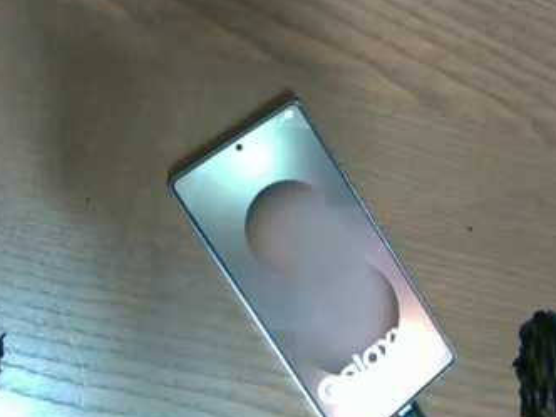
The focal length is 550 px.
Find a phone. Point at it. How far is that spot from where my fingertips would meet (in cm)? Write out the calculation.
Where the fingertips would meet: at (256, 344), depth ≈ 9.5 cm
Phone: at (288, 233), depth ≈ 26.6 cm
Forward = object depth - fingertip depth = 26.6 - 9.5 = 17.1 cm
Right of the fingertips ≈ 1.4 cm
Down from the fingertips ≈ 0.6 cm
Straight-line distance = √(forward² + right² + down²) = √(17.1² + 1.4² + 0.6²) = 17.2 cm
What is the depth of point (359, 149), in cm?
29.2
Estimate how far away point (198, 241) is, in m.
0.26
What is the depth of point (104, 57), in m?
0.26
